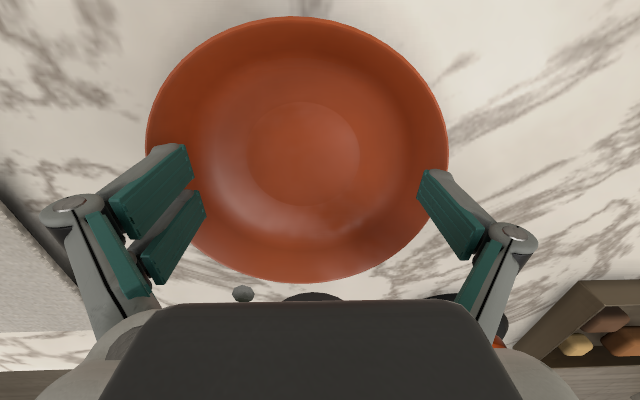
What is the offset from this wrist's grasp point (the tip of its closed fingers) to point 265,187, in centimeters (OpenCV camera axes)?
(-4.1, -0.2, 7.3)

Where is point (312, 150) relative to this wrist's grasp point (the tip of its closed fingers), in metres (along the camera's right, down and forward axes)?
(-0.001, -0.029, 0.056)

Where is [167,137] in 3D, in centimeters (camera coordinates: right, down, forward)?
(-8.7, -3.6, 14.0)

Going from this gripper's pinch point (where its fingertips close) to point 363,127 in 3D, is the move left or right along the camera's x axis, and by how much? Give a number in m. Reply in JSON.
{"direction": "right", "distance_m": 0.037}

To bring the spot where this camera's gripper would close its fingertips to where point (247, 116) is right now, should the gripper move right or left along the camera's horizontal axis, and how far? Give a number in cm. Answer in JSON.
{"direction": "left", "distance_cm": 4.5}

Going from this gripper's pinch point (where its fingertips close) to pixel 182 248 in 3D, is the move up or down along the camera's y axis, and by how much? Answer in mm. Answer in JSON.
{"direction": "down", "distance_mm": 32}

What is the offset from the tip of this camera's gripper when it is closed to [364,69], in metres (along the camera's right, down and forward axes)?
(0.031, -0.066, 0.007)

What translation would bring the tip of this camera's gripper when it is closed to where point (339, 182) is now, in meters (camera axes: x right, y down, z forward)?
(0.022, -0.006, 0.073)

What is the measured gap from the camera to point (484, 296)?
67 mm

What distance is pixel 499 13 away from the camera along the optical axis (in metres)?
0.149

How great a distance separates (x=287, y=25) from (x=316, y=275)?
0.566 ft

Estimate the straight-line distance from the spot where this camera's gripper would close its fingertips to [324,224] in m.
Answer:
0.095

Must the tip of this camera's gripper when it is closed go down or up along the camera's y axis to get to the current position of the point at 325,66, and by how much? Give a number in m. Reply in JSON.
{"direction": "up", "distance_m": 0.071}

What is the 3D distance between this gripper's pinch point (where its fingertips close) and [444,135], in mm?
78

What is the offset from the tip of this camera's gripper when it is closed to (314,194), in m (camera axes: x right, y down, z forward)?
(0.000, 0.004, 0.079)

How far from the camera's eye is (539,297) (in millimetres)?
330

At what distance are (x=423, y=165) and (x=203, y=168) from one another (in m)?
0.155

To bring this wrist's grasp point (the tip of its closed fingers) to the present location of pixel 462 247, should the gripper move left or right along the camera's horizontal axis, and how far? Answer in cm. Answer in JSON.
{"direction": "right", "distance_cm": 6.3}

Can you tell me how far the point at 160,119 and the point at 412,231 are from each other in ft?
0.564

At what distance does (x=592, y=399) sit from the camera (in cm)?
368.5
